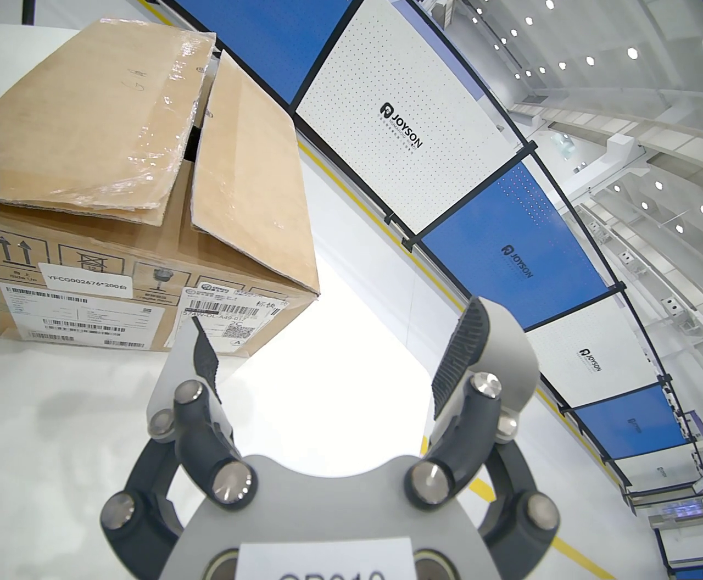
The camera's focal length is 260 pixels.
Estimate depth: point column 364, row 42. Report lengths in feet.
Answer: approx. 5.7 feet
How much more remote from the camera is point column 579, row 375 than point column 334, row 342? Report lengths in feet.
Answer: approx. 7.0 feet
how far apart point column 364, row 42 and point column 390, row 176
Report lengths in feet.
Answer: approx. 3.1 feet
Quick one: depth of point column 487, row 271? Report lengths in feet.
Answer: approx. 7.8 feet
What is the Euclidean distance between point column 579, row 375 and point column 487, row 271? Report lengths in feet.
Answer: approx. 5.1 feet
